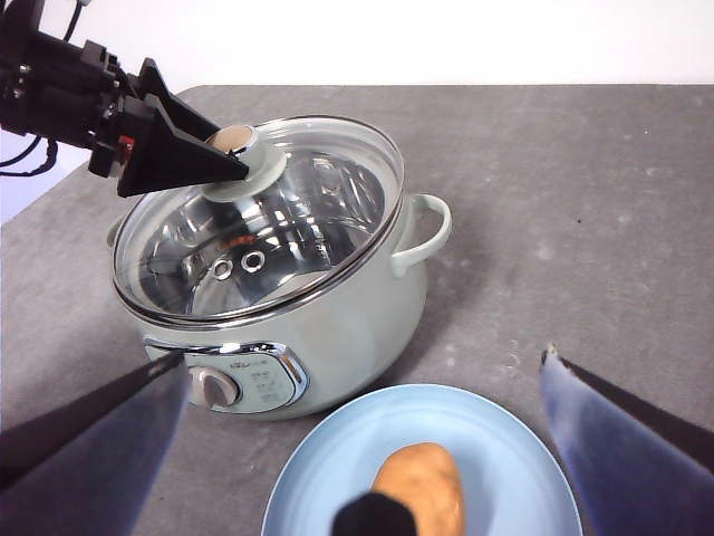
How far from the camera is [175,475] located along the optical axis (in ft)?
0.28

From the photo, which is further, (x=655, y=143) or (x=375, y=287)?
(x=655, y=143)

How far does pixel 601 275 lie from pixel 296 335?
0.948ft

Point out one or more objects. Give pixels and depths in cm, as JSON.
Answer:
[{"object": "lidded steamer", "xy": [335, 314], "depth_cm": 34.0}, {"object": "plate", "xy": [322, 469], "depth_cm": 37.2}, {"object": "potato", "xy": [418, 493], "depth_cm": 29.6}]

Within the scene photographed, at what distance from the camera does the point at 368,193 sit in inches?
16.82

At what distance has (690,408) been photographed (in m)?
0.35

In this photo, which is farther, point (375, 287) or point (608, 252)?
point (608, 252)

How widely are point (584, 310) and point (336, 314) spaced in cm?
22.6

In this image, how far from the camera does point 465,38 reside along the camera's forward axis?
0.72 m

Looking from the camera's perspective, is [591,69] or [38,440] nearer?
[38,440]

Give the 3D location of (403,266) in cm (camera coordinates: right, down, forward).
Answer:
(2.7, 0.0, 36.4)

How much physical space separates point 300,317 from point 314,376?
0.06 meters

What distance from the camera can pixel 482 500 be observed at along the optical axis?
1.107 ft

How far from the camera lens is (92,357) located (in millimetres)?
518

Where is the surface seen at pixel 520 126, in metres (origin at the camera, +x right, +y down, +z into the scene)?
(0.201, -0.182, 0.658)

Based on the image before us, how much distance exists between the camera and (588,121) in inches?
24.90

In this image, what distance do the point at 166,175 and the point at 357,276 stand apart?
5.98 inches

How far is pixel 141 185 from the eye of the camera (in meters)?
0.35
